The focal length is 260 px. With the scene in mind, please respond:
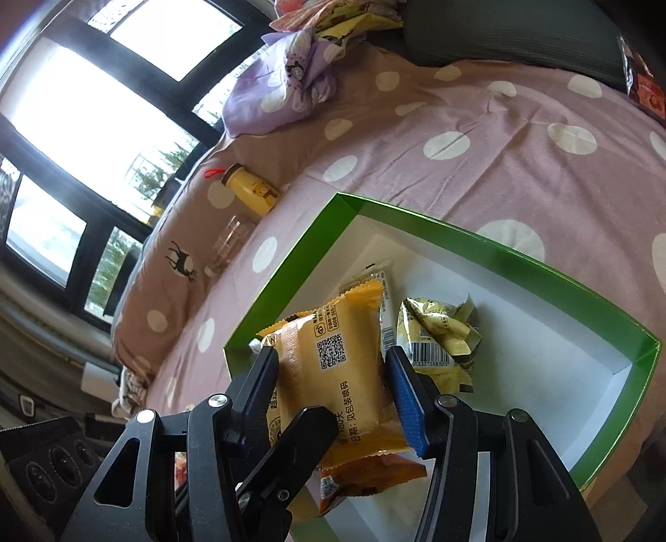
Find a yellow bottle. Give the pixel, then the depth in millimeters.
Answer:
(254, 192), 510 millimeters

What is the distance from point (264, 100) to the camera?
1.394 ft

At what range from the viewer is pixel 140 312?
59.1 centimetres

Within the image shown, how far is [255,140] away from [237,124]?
6.1 centimetres

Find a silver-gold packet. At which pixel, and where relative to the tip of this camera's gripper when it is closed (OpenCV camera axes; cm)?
[441,338], offset (6.5, -0.5, 1.3)

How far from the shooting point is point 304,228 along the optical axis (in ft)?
1.273

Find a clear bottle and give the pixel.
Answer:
(229, 242)

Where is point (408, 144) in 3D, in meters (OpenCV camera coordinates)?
(0.116, -0.209, 0.330)

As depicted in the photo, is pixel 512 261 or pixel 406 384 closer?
pixel 406 384

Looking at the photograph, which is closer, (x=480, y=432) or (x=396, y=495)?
(x=480, y=432)

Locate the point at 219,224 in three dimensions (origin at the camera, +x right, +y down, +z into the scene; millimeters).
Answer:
(-267, -147, 562)

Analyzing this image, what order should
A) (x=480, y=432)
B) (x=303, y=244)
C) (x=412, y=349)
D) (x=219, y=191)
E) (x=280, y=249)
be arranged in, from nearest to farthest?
(x=480, y=432) < (x=412, y=349) < (x=303, y=244) < (x=280, y=249) < (x=219, y=191)

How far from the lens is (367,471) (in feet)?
0.404

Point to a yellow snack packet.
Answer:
(333,367)

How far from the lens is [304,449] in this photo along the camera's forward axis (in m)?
0.083

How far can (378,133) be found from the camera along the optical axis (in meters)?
0.401

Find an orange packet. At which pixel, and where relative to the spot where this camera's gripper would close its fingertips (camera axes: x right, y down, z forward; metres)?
(366, 475), offset (0.020, 0.077, -0.007)

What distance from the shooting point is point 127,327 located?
0.592m

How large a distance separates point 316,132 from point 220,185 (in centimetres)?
25.4

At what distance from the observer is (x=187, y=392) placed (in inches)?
16.83

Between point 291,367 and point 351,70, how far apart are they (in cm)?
65.6

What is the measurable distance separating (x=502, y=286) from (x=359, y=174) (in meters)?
0.277
